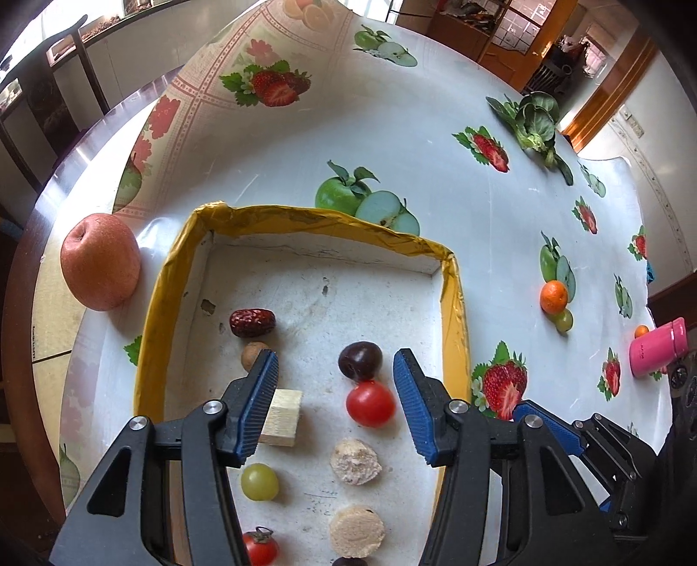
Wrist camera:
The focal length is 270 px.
The direction the small orange at (x=553, y=295) must move sideways to be horizontally centred in the image is left.
For the small orange at (x=553, y=295) to get to the wrinkled red date, it must be dragged across the image to the left.
The side of the image the large red apple must move toward to reach the green grape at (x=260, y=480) is the right.
For the small orange at (x=553, y=295) to get to the pale cut block at (x=284, y=413), it must be dragged across the image to the left.
the small orange at (x=553, y=295) is the destination; in depth from the camera, the pale cut block at (x=284, y=413) goes farther
Looking at the image, the green grape is positioned relative to the large red apple in this vertical direction: down.
toward the large red apple, the camera-relative depth direction for the small orange at (x=553, y=295): closer
